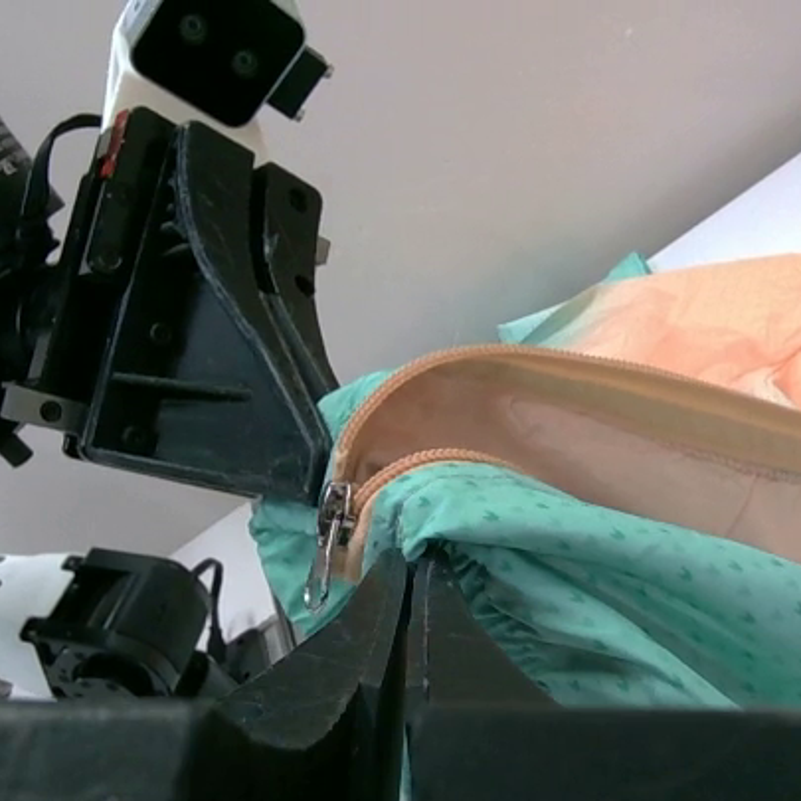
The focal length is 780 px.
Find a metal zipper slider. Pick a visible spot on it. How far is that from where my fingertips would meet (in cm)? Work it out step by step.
Where the fingertips would meet: at (414, 569), depth: about 14.9 cm
Metal zipper slider: at (337, 499), depth: about 16.1 cm
Ahead = object depth - fingertip depth = 16.1 - 14.9 = 1.2 cm
Right of the fingertips: about -1.6 cm
Down from the fingertips: about -1.3 cm
Total distance = sqrt(ahead^2 + right^2 + down^2) = sqrt(1.2^2 + (-1.6)^2 + (-1.3)^2) = 2.4 cm
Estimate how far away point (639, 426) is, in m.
0.193
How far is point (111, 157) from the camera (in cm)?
22.0
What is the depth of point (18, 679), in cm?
40.9
